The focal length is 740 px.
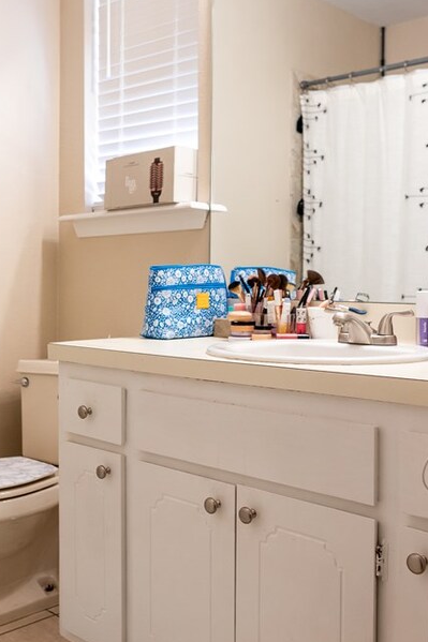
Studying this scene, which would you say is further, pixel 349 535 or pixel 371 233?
pixel 371 233

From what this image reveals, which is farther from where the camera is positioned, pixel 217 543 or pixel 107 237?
pixel 107 237

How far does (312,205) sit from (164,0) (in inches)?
38.5

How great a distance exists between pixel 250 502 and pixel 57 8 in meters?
2.19

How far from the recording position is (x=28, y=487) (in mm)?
2125

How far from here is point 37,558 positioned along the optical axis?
2.29 metres

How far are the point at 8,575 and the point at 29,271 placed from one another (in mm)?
1107

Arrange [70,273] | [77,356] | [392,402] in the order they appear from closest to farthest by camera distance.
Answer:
[392,402], [77,356], [70,273]

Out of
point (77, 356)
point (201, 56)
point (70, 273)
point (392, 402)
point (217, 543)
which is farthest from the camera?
point (70, 273)

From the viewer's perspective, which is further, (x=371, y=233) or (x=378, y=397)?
(x=371, y=233)

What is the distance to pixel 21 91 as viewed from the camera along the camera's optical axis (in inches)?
107

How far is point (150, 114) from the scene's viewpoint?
2.53 m

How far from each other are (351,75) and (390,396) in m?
1.05

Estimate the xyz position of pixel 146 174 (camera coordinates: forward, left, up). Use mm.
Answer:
(2360, 217, 471)

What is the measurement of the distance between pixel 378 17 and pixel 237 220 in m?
0.68

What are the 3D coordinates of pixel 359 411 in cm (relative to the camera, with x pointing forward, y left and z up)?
(127, -25, -15)

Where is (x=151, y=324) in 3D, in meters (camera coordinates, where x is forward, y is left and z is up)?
(1.98, 0.17, -0.01)

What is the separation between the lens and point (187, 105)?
2407 mm

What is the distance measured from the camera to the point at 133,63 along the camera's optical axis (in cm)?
259

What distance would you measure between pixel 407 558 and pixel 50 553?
1.43 metres

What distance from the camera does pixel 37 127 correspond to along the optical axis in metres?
2.77

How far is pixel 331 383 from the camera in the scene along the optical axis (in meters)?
1.28

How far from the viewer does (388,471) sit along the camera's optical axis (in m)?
1.24
